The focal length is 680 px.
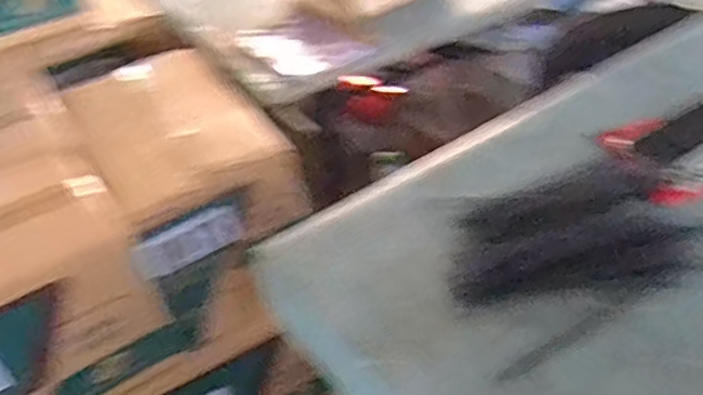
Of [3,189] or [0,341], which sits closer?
[0,341]

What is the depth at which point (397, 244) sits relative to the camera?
0.665m

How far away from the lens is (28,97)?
1.350 m

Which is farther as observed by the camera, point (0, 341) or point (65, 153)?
point (65, 153)

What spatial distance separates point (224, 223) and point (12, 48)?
0.674m

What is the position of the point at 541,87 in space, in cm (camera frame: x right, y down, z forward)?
(47.0, -27.1, 165.9)

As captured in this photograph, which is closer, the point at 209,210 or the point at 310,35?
the point at 209,210

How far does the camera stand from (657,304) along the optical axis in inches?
22.79

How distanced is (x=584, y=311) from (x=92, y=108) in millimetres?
957

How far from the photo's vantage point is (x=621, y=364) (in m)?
0.546

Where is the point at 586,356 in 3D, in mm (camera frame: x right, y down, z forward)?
(199, 134, 554)

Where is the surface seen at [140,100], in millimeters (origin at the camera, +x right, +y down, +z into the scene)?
(-366, -168, 1232)

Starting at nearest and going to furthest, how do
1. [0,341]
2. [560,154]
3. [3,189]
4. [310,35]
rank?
[560,154] → [0,341] → [3,189] → [310,35]

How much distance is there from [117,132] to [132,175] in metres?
0.113

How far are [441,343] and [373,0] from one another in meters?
0.909

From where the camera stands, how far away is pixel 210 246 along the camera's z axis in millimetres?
1069

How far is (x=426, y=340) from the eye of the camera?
579 millimetres

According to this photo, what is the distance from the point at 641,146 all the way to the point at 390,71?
1.141 metres

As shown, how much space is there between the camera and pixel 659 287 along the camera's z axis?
593 mm

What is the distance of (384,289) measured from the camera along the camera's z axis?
628mm

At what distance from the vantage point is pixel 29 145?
1177 millimetres

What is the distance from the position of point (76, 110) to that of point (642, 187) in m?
0.973

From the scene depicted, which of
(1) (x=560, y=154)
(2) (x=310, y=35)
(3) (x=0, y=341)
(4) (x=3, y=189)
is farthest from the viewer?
(2) (x=310, y=35)
